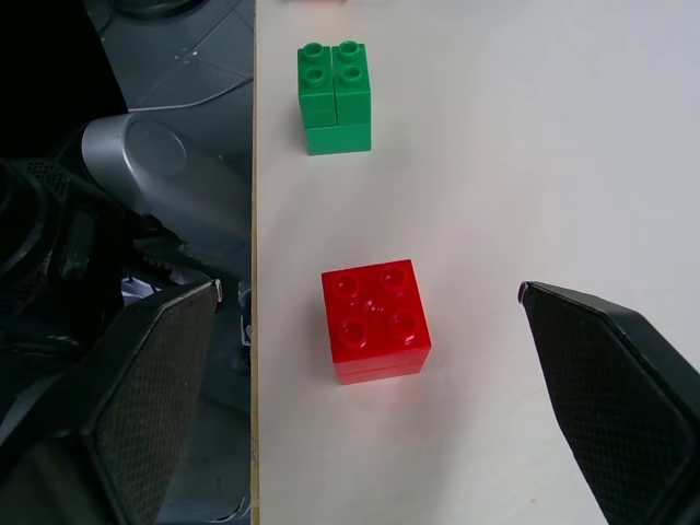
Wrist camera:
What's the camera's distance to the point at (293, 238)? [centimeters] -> around 19.9 cm
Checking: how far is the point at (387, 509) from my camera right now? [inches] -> around 5.8 in
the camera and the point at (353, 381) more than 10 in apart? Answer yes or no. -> no
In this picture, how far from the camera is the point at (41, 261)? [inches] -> around 9.8 in
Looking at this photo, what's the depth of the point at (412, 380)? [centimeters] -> around 16.5 cm
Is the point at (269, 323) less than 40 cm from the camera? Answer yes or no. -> yes
